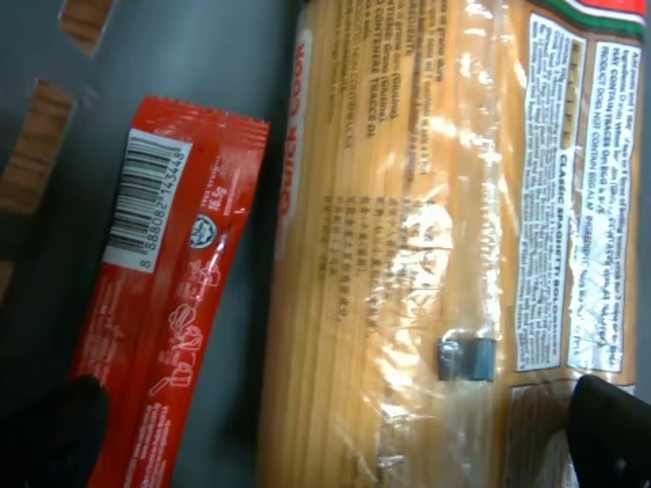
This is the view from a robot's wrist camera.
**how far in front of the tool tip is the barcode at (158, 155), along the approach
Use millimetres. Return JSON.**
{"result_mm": 25}

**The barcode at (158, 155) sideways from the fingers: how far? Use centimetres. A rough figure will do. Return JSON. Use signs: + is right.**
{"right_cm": -4}

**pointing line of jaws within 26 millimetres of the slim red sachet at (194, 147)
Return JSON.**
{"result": false}

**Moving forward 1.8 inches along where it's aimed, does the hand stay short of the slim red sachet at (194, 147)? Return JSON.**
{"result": false}

